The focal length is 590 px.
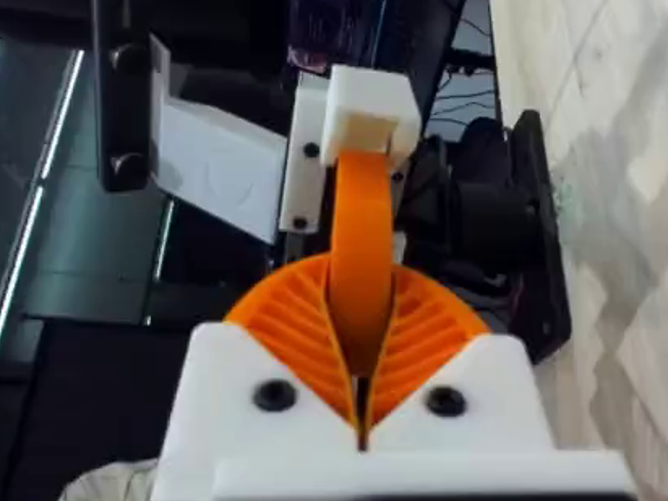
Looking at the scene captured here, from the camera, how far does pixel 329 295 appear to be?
175 millimetres

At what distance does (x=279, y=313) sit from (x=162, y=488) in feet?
0.205

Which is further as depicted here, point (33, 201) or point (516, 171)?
point (33, 201)

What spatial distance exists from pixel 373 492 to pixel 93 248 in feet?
10.322

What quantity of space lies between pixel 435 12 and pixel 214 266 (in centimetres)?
234.9

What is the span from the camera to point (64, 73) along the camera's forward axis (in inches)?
127.24

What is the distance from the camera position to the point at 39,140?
10.162ft

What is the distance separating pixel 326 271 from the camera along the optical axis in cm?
17.9

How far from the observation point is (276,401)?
0.138m

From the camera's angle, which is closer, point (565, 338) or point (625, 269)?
point (625, 269)

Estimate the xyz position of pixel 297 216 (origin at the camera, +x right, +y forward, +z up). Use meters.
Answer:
(-0.018, 0.294, 0.017)

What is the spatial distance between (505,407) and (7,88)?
3.602 meters

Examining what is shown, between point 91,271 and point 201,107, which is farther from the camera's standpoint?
point 91,271

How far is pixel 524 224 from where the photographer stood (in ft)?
1.402

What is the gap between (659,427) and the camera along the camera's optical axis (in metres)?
0.291

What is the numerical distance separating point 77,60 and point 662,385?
11.605 feet

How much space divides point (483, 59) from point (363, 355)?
3.395 feet

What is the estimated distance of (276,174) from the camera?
0.309 m

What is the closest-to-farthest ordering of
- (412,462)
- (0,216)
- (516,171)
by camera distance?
(412,462) → (516,171) → (0,216)

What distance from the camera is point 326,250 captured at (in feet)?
0.995

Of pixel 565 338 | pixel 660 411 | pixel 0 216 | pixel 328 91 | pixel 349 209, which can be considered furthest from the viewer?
pixel 0 216

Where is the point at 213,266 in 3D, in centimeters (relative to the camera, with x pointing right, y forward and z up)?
(-62.3, 308.3, -8.3)

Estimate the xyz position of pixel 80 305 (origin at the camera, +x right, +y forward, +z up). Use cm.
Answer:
(-122.8, 291.0, -26.6)
